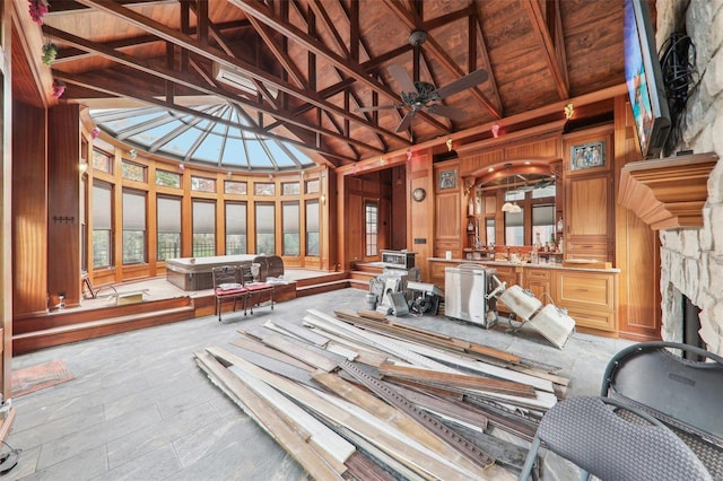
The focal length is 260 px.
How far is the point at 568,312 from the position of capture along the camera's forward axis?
431 centimetres

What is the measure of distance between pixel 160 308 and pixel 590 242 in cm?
754

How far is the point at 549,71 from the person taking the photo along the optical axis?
4.22 meters

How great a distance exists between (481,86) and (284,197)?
6.72m

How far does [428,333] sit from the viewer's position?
12.8ft

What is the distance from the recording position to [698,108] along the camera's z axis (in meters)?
1.58

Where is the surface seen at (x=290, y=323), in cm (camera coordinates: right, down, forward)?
(-116, 136, 432)

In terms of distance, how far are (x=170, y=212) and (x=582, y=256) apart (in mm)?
9899

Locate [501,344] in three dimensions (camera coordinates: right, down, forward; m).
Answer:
(1.96, 1.47, 3.71)

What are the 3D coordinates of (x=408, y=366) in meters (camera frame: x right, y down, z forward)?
(0.51, 1.38, 2.89)

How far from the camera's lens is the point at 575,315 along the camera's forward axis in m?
4.26

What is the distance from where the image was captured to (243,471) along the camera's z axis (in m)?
1.70

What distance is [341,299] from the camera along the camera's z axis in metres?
6.36

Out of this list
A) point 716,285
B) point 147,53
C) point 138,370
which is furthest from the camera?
point 147,53

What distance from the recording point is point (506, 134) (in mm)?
5273

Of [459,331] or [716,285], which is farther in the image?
[459,331]

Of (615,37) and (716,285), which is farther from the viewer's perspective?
(615,37)

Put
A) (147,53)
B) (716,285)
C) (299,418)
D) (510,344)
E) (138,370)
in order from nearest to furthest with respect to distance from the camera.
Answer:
(716,285) < (299,418) < (138,370) < (510,344) < (147,53)

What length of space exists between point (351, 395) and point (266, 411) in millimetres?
722

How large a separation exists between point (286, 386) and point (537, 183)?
580cm

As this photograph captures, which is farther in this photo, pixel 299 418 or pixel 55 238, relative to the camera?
pixel 55 238

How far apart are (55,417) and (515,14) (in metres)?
7.17

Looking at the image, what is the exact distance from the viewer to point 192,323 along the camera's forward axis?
465 centimetres
